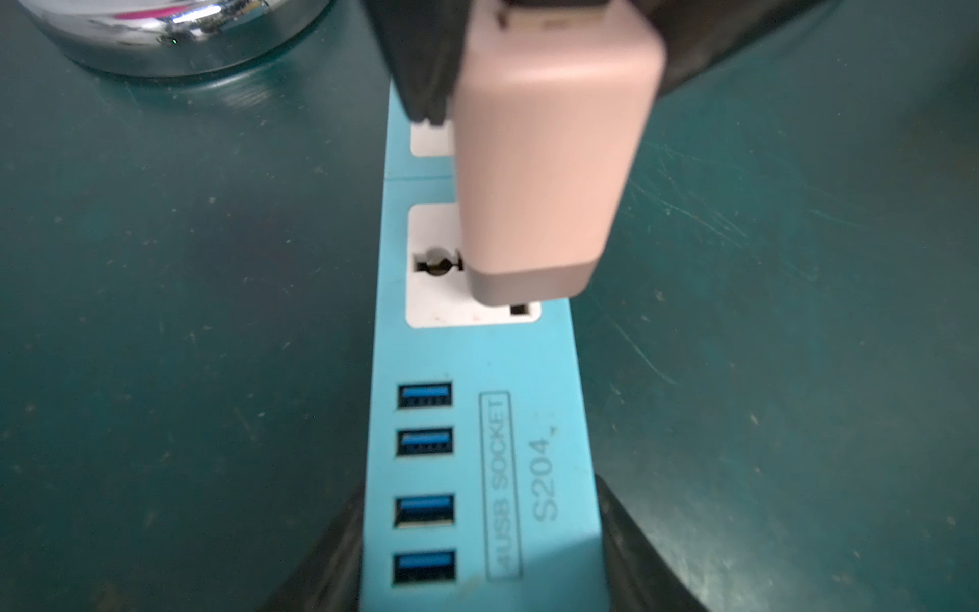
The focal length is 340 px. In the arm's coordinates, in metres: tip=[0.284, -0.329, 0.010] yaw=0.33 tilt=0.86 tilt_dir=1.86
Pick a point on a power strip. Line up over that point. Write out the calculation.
Power strip: pixel (476, 359)
Going straight down, the gripper lands at: (486, 492)
Error right in the image ≈ -0.004 m
Error up in the image ≈ 0.029 m
Image right, in the arm's axes = (cos(yaw), sin(yaw)) = (cos(0.33), sin(0.33)) = (0.946, 0.324)
Image up, in the arm's axes = (-sin(yaw), cos(yaw)) = (-0.324, 0.946)
Move = error right * image right + error up * image up = -0.004 * (0.946, 0.324) + 0.029 * (-0.324, 0.946) = (-0.013, 0.026) m
Goal = tip + move = (0.284, -0.329) + (-0.013, 0.026) = (0.271, -0.303) m
Distance to move = sqrt((-0.013)^2 + 0.026^2) = 0.029 m
Lined up already (within 0.02 m)? 0.029 >= 0.02, so no
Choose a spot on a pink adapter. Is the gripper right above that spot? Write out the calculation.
Pink adapter: pixel (551, 158)
Going straight down, the gripper lands at: (486, 492)
Error right in the image ≈ 0.006 m
Error up in the image ≈ 0.046 m
Image right, in the arm's axes = (cos(yaw), sin(yaw)) = (cos(0.33), sin(0.33)) = (0.946, 0.324)
Image up, in the arm's axes = (-sin(yaw), cos(yaw)) = (-0.324, 0.946)
Move = error right * image right + error up * image up = 0.006 * (0.946, 0.324) + 0.046 * (-0.324, 0.946) = (-0.009, 0.045) m
Goal = tip + move = (0.284, -0.329) + (-0.009, 0.045) = (0.275, -0.284) m
Distance to move = sqrt((-0.009)^2 + 0.045^2) = 0.046 m
Lined up (within 0.02 m)? 0.046 >= 0.02, so no
